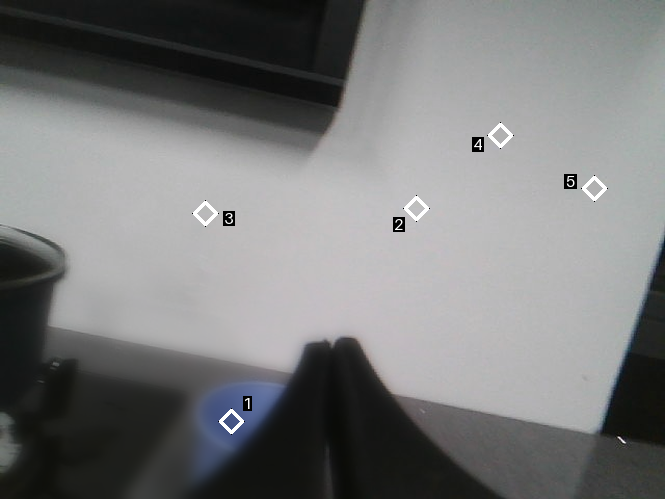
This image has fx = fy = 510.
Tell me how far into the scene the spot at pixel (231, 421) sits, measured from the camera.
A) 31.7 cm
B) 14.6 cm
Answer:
A)
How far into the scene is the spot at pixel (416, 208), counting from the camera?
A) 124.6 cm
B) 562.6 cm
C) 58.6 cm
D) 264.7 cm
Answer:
C)
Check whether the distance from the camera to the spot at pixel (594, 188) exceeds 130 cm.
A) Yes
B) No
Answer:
B)
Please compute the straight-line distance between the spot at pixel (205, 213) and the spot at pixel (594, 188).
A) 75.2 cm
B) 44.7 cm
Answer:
B)
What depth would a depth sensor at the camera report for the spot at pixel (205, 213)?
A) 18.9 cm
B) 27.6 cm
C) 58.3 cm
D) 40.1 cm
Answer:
C)
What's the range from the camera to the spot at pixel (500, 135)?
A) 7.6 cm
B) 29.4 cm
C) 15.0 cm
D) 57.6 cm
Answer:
D)
